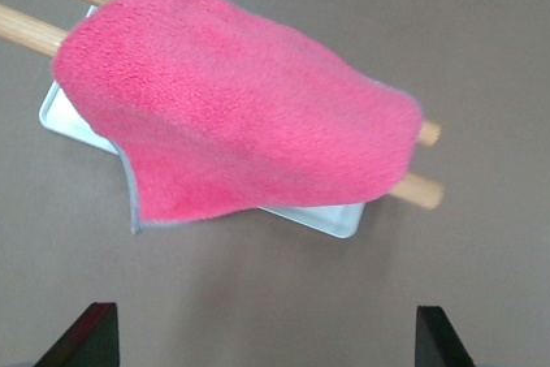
<question>Find the gripper displacement, left-right and up-down in the camera view, that aligns it with the cloth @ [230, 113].</question>
<answer>left: 2.3 cm and up: 6.1 cm</answer>
